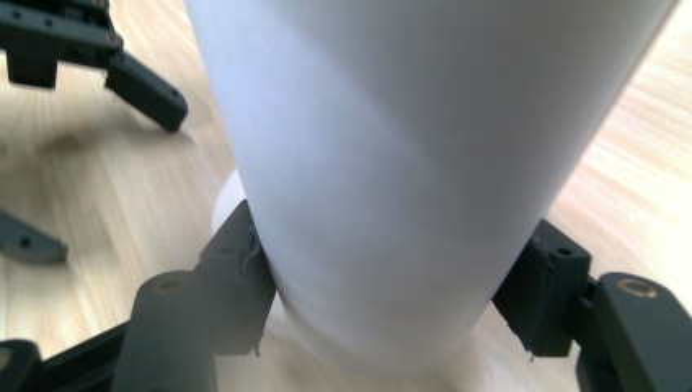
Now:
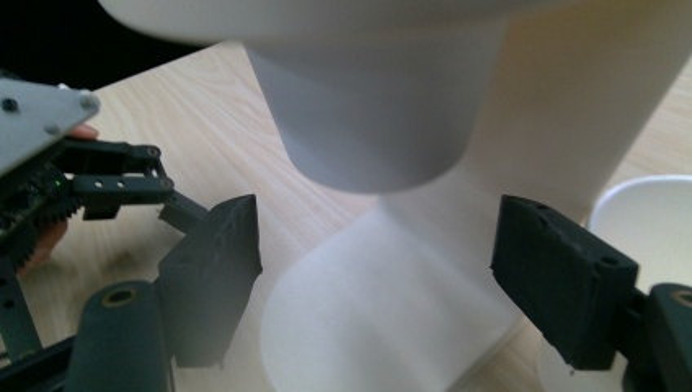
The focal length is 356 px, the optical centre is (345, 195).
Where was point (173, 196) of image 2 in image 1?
[121, 54]
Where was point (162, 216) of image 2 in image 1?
[109, 84]
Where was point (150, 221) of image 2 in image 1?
[104, 107]
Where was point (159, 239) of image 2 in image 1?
[110, 124]
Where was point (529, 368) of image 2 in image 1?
hidden
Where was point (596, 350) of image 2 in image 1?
on the gripper
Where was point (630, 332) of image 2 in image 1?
on the gripper
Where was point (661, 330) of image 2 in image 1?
on the gripper
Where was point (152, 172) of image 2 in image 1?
[98, 29]
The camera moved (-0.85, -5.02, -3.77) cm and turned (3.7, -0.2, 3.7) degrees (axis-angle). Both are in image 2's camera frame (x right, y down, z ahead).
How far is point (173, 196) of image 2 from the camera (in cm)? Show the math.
Same point in image 1: (121, 54)
Lens distortion: small
With the camera's turn undone = (121, 54) rotated by (-3.7, 0.2, -3.7) degrees = (120, 94)
Shift in y = 94 - 196 = -102 px
Pixels from centre = 94 - 195 = -101 px
Depth = (focal length × move down - pixels from centre × move ahead) / shift = (356 × (-5.02) - (-101) × (-3.77)) / (-102) = (-1787.12 - 380.77) / (-102) = -2167.89 / (-102) = 21.3 cm
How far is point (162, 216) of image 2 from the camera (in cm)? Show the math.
Same point in image 1: (109, 84)
Lens distortion: small
With the camera's turn undone = (109, 84) rotated by (-3.7, 0.2, -3.7) degrees = (109, 124)
Shift in y = 124 - 216 = -92 px
Pixels from centre = 124 - 195 = -71 px
Depth = (focal length × move down - pixels from centre × move ahead) / shift = (356 × (-5.02) - (-71) × (-3.77)) / (-92) = (-1787.12 - 267.67) / (-92) = -2054.79 / (-92) = 22.3 cm
